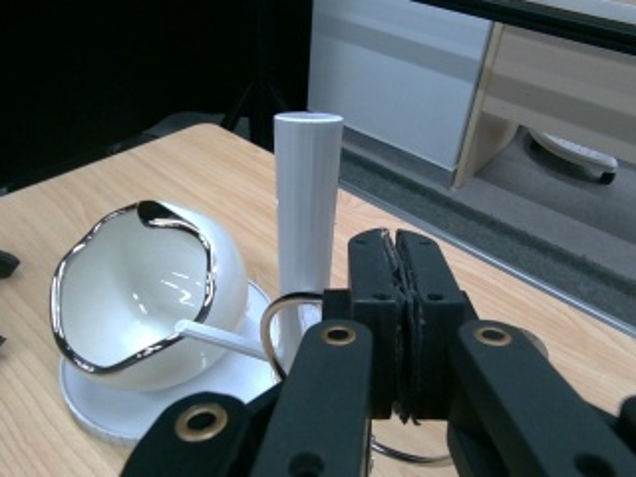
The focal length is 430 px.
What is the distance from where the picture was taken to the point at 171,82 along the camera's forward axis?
4.908 feet

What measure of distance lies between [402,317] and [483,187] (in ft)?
5.642

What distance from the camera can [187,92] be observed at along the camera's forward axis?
61.80 inches

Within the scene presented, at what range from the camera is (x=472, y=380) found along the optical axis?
64 mm

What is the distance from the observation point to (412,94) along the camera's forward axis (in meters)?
1.567

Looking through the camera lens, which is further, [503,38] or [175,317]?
[503,38]

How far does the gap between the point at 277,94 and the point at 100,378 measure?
1.377 meters

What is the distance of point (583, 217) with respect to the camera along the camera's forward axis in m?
1.533

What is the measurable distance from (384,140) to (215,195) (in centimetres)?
132.9

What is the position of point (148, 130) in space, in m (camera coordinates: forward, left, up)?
(1.582, 0.602, 0.386)

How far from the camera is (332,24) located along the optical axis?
1645mm

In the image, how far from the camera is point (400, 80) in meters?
1.569

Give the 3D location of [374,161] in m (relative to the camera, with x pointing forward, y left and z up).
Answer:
(1.784, -0.238, 0.318)

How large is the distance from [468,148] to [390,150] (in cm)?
32.7

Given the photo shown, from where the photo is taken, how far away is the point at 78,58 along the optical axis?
4.012 ft

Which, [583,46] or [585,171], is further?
[585,171]

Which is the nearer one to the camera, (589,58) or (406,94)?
(589,58)
